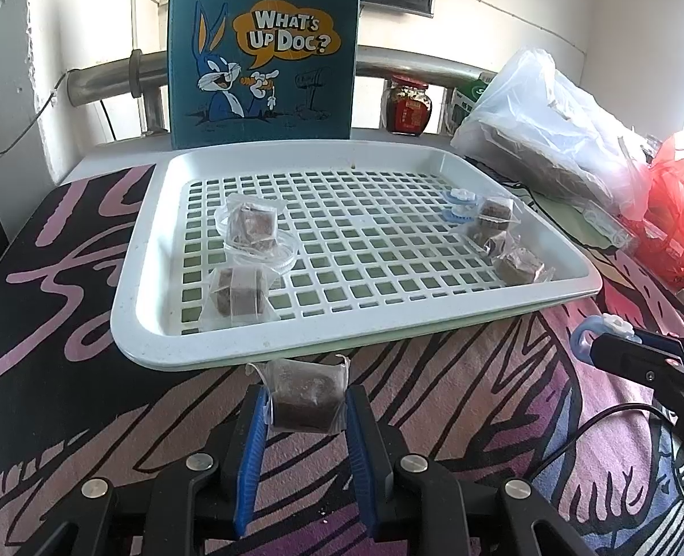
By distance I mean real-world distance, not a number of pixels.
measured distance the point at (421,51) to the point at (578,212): 150 centimetres
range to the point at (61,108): 34 centimetres
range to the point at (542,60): 35 centimetres
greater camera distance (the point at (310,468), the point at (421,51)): the point at (421,51)
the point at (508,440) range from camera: 15 centimetres
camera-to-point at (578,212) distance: 39 centimetres
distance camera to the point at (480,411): 16 centimetres
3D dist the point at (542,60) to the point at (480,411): 45 centimetres
